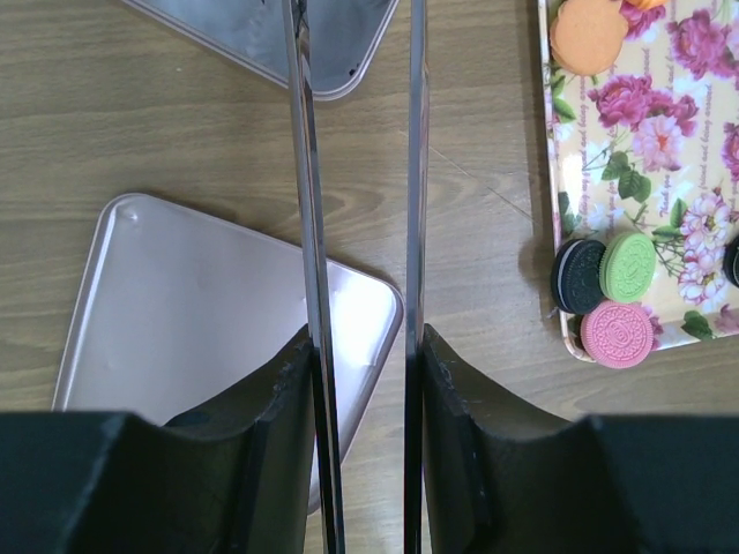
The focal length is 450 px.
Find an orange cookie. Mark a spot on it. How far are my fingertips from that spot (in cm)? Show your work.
Where the fingertips would meet: at (367, 334), depth: about 14.9 cm
Orange cookie: at (589, 31), depth: about 23.5 cm
Forward = object depth - fingertip depth = 23.5 - 14.9 = 8.6 cm
Right of the fingertips: about 11.5 cm
Down from the fingertips: about -14.8 cm
Distance = sqrt(forward^2 + right^2 + down^2) = sqrt(8.6^2 + 11.5^2 + (-14.8)^2) = 20.6 cm
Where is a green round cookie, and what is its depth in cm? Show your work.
Position in the image: (629, 260)
Edges: (618, 302), (638, 233)
Apparent size = sqrt((638 - 618)^2 + (302 - 233)^2) = 72 px
Physical size: about 4.3 cm
Depth = focal length * physical size / apparent size = 450 * 4.3 / 72 = 26.9 cm
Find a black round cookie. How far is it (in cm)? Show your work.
Position in the image: (575, 271)
Edges: (576, 313), (579, 239)
Apparent size = sqrt((579 - 576)^2 + (313 - 239)^2) = 74 px
Physical size: about 4.3 cm
Depth = focal length * physical size / apparent size = 450 * 4.3 / 74 = 26.1 cm
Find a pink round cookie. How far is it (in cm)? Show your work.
Position in the image: (617, 334)
Edges: (581, 330), (653, 340)
Apparent size = sqrt((653 - 581)^2 + (340 - 330)^2) = 73 px
Physical size: about 4.7 cm
Depth = focal length * physical size / apparent size = 450 * 4.7 / 73 = 29.0 cm
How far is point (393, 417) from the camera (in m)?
0.312
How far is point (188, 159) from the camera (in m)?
0.255
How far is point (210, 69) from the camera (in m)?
0.243
